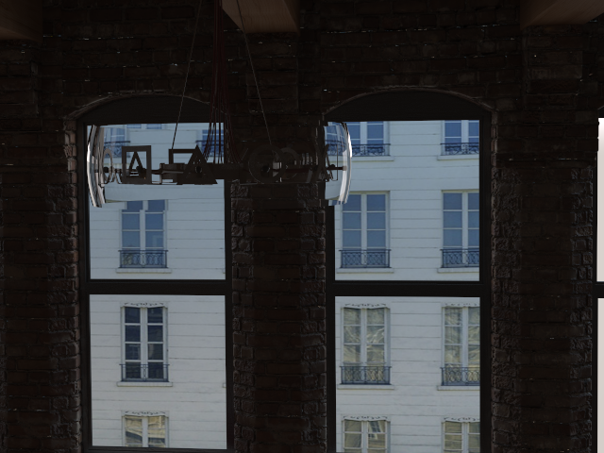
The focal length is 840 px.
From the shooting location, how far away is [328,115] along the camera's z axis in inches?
188

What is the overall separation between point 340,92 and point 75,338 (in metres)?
2.11

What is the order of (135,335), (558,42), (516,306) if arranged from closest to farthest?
(558,42), (516,306), (135,335)

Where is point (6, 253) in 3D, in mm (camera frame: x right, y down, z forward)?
(-1726, 157, 4819)

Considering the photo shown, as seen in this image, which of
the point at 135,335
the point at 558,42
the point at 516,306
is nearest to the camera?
the point at 558,42

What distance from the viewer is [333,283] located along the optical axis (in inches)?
192

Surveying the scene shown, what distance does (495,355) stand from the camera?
4741 mm

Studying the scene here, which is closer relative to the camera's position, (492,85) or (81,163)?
(492,85)

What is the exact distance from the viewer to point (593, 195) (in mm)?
4723

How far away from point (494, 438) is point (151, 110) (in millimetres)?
2701

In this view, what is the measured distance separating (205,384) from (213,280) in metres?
0.62

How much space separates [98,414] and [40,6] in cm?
242

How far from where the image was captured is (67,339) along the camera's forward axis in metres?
4.88

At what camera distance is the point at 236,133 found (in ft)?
7.12

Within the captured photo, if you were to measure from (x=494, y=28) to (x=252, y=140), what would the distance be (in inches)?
107

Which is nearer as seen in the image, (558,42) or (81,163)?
(558,42)

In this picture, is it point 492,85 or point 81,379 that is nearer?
point 492,85

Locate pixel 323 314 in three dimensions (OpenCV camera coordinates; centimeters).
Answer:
(12, 50, 479)

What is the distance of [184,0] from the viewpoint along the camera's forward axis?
459 centimetres

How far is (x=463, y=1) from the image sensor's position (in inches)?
177

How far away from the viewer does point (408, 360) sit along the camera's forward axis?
4879mm

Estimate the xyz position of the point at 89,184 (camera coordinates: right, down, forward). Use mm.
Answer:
(-621, -122, 2412)

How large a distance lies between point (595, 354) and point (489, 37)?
1.87 meters
